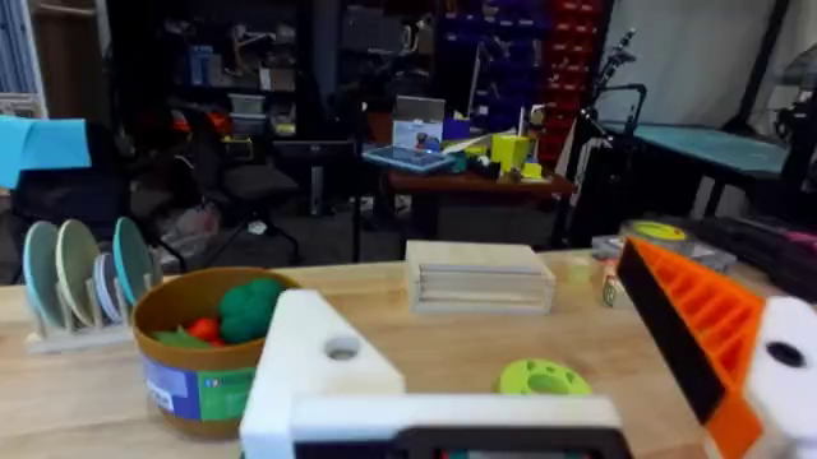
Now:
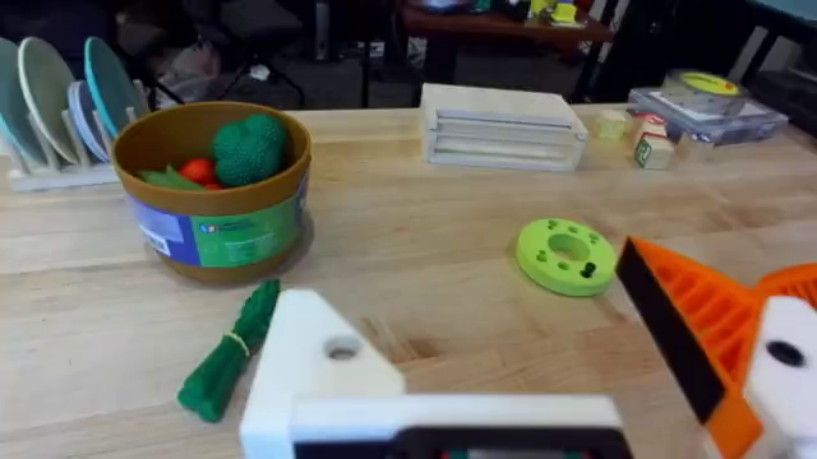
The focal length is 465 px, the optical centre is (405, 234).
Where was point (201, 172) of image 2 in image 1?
[207, 330]
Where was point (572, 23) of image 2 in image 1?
[539, 179]
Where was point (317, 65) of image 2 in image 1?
[311, 218]
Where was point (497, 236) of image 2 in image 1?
[480, 379]
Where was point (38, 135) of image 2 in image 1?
[62, 302]
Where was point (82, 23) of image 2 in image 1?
[100, 193]
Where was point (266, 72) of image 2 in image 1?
[263, 226]
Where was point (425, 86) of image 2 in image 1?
[409, 242]
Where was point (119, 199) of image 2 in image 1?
[125, 358]
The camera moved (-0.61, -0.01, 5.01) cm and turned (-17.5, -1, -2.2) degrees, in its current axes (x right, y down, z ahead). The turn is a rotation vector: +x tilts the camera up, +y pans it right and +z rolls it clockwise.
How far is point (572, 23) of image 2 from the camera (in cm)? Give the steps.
Match in image 1: (539, 179)
Lens distortion: small
Corrected for the turn = (539, 179) rotated by (17.5, 1, 2.2) degrees = (565, 30)
Shift in x = 565 − 572 = -7 px, too small to triangulate
Depth by eye ≈ 149.1 cm
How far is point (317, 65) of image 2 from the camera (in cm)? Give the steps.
Match in image 1: (311, 218)
Lens distortion: small
Corrected for the turn = (311, 218) rotated by (17.5, 1, 2.2) degrees = (318, 66)
Shift in x = 318 − 317 = 1 px, too small to triangulate
Depth by eye ≈ 309.7 cm
